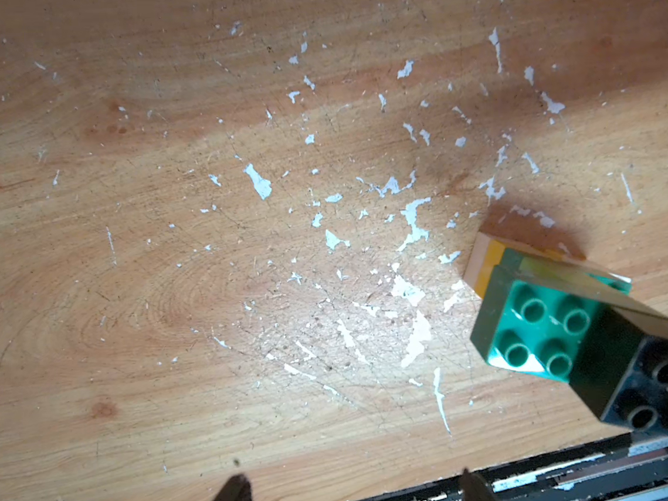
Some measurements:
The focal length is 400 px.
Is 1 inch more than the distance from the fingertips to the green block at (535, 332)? No
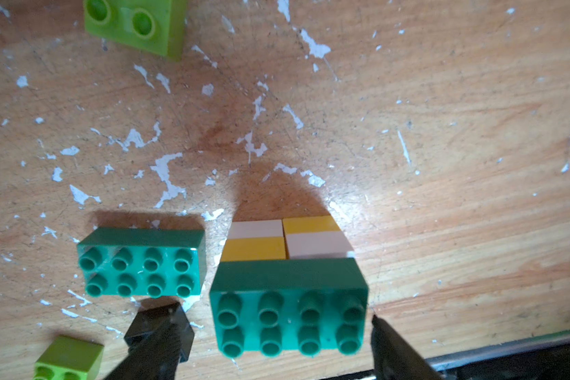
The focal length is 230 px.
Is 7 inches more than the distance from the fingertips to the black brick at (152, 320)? Yes
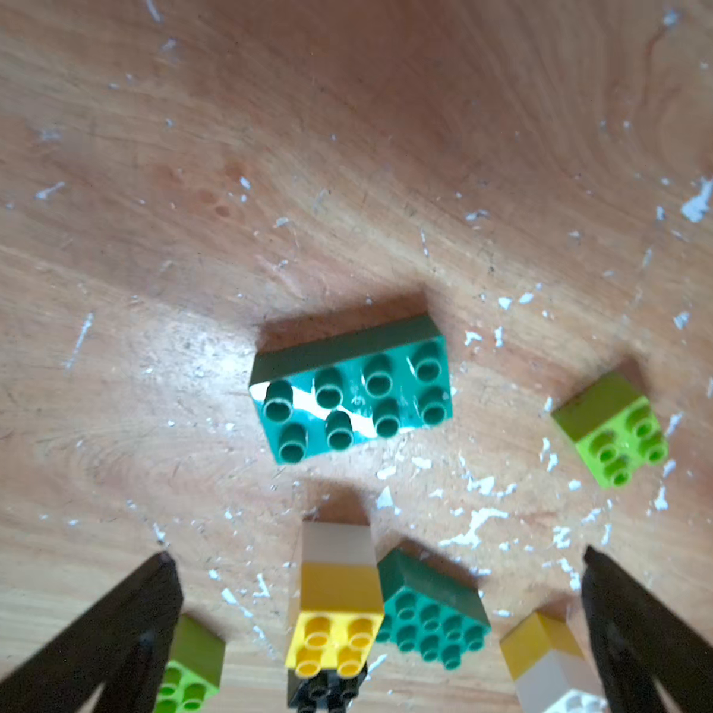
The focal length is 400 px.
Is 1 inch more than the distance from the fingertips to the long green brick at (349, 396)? No
